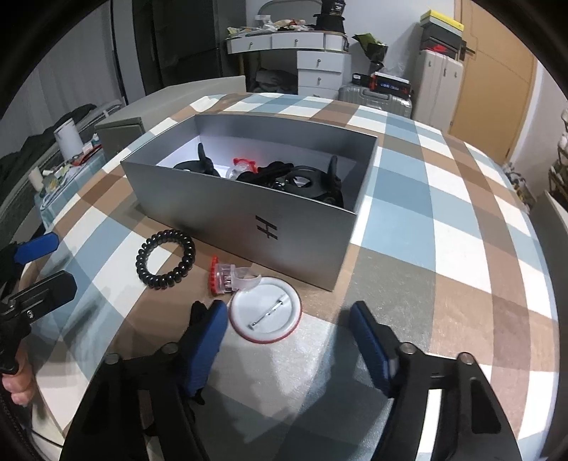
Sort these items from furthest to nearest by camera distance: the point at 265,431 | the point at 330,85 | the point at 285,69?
the point at 285,69 > the point at 330,85 > the point at 265,431

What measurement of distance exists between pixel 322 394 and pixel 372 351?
41 mm

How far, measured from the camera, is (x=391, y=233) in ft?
0.530

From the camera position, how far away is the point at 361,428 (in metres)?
0.080

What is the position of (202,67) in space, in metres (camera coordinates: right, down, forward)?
(-0.790, -1.611, 1.354)

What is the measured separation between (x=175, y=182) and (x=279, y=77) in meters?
1.963

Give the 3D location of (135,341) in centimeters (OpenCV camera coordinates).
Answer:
(-10.1, 6.2, 10.6)

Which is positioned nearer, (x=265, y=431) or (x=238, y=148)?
(x=265, y=431)

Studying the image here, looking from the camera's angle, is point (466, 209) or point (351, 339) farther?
point (466, 209)

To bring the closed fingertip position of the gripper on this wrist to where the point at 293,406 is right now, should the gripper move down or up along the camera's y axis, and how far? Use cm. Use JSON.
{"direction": "down", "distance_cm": 4.5}

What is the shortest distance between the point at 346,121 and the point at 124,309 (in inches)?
15.48

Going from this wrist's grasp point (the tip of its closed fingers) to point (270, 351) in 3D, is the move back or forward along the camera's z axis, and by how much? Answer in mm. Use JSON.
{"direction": "back", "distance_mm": 20}

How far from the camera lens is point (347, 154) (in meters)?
0.157

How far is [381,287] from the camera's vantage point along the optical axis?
13.3cm

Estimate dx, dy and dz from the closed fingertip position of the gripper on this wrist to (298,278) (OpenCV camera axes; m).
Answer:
(0.004, -0.016, 0.006)

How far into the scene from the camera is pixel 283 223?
10.4 centimetres

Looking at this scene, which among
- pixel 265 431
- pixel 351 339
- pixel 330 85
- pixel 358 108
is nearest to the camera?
pixel 265 431

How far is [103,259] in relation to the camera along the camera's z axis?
5.75 inches

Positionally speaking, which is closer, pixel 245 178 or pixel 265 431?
pixel 265 431

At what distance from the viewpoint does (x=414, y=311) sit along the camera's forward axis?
12.0 centimetres

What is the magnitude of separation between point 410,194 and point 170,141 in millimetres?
242

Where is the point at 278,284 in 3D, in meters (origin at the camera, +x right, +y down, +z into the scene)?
(-0.007, 0.023, 0.131)

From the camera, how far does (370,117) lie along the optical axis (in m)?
0.347

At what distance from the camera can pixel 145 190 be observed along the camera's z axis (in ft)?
0.460

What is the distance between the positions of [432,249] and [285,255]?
4.76 inches

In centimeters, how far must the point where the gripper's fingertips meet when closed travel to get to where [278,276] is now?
2.2

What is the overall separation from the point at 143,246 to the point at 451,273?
0.241 metres
